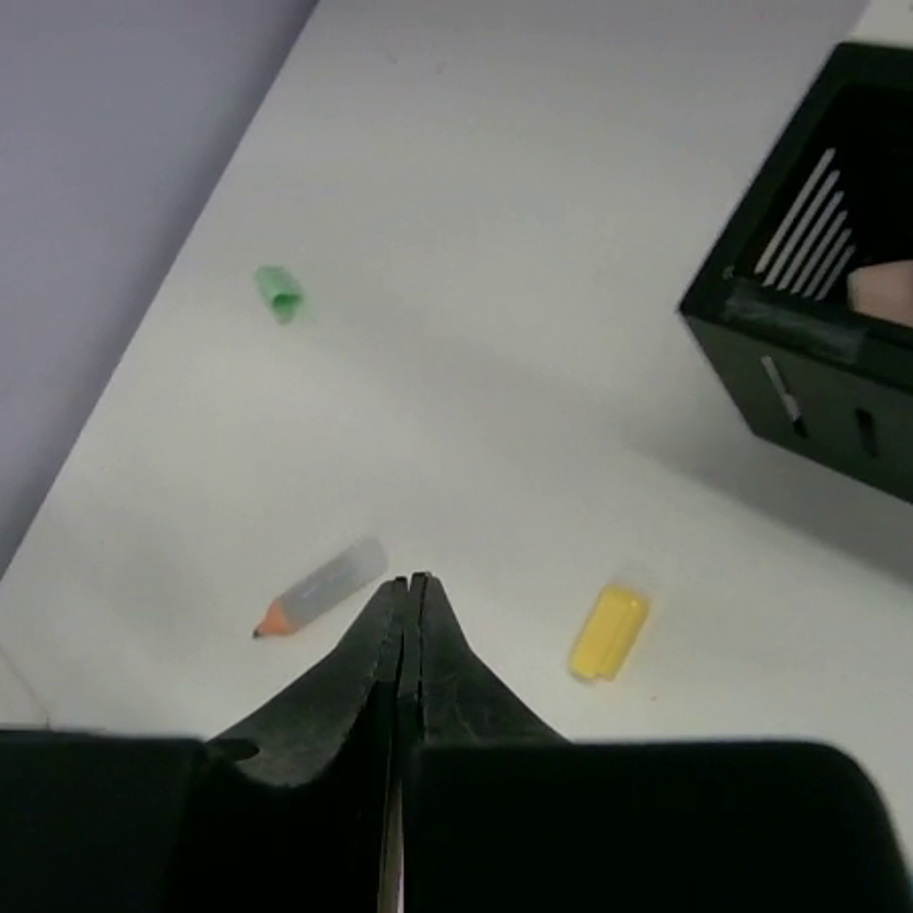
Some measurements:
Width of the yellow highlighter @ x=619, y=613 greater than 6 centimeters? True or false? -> false
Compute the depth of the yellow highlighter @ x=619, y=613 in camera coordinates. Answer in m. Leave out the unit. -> 0.369
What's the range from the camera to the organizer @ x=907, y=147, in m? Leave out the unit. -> 0.276
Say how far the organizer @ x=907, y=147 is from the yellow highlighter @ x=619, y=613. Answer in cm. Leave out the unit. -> 21.5
